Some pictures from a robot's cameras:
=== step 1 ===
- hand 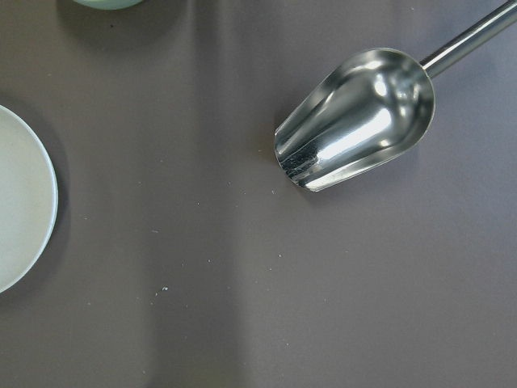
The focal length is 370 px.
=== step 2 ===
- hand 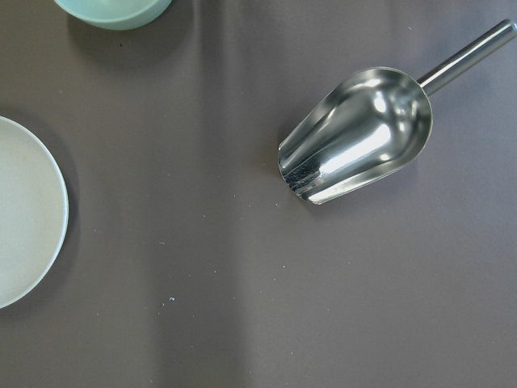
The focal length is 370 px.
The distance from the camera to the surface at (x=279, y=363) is 37.5 centimeters.
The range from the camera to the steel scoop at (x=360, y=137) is 35.5 centimeters.
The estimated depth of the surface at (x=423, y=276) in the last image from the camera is 37.2 centimeters.
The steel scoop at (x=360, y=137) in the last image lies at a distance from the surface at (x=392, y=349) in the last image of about 21.2 centimeters.
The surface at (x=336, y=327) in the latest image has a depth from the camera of 37.4 centimeters.
